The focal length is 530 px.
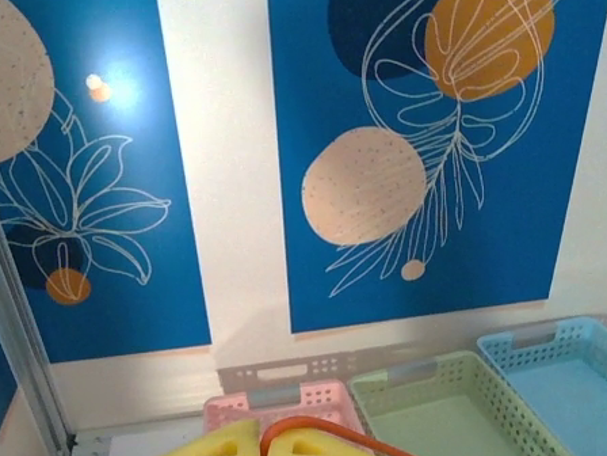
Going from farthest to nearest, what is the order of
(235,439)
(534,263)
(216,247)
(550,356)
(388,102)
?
(550,356) → (534,263) → (216,247) → (388,102) → (235,439)

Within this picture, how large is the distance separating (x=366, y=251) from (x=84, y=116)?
0.421m

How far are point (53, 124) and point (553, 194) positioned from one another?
68.3 cm

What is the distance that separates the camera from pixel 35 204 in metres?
0.662

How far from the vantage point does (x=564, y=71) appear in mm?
711

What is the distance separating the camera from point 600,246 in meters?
0.850

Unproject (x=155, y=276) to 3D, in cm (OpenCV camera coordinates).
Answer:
(-21.0, 6.8, 73.9)

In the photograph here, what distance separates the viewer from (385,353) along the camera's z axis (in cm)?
87.5

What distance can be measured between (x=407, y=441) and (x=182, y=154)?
521mm

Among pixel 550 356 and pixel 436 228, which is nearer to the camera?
pixel 436 228

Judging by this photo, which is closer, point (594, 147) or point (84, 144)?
point (84, 144)

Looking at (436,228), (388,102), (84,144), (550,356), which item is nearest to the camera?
(84,144)

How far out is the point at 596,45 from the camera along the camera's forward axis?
0.704 metres

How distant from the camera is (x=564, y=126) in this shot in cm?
74.7

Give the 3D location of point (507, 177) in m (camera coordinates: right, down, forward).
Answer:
(0.280, -0.070, 0.766)

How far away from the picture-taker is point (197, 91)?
0.638m

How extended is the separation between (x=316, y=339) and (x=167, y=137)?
1.278ft

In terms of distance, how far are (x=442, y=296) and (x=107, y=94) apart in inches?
22.21

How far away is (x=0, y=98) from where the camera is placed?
0.599 metres

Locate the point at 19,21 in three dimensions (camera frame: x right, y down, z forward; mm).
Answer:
(-314, -229, 569)

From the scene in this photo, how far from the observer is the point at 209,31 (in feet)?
2.008

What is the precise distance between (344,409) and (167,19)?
567mm

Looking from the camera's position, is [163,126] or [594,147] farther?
[594,147]
